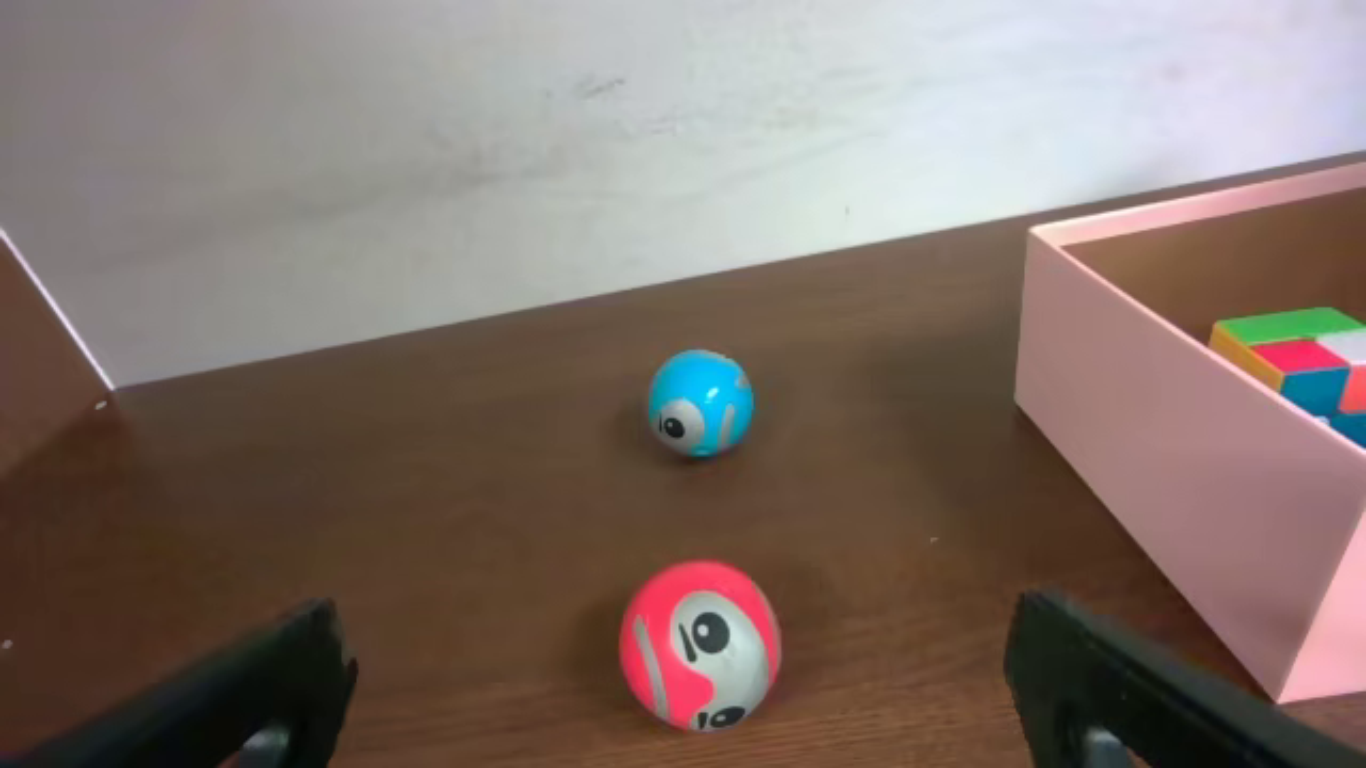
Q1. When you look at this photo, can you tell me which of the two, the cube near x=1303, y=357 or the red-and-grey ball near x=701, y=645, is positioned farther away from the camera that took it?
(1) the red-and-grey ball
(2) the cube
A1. (2)

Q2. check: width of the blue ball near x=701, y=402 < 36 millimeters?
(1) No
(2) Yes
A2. (1)

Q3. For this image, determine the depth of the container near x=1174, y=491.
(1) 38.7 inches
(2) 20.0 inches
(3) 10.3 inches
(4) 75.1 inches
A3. (3)

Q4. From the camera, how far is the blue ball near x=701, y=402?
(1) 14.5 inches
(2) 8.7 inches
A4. (1)

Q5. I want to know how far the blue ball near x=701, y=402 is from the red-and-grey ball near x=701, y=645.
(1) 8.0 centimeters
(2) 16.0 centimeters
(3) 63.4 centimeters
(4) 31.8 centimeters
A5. (2)

